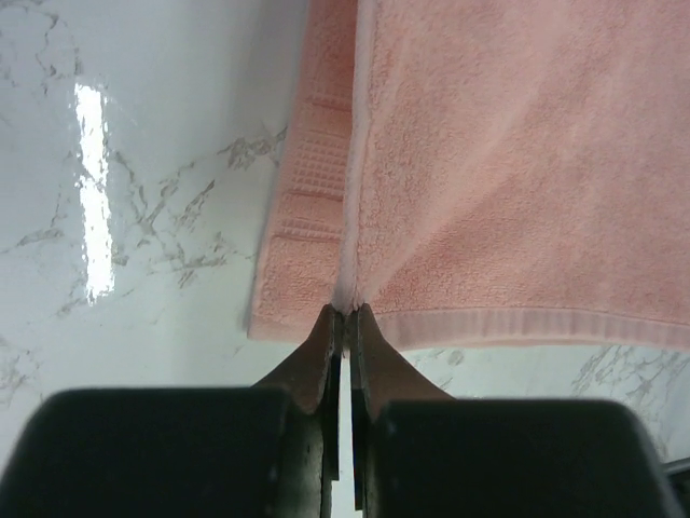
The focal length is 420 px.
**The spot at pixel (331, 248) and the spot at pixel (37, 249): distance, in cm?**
13.0 cm.

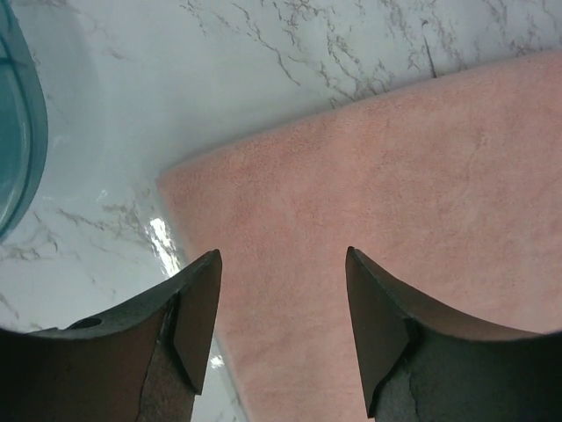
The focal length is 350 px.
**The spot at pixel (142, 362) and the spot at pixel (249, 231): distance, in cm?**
18.1 cm.

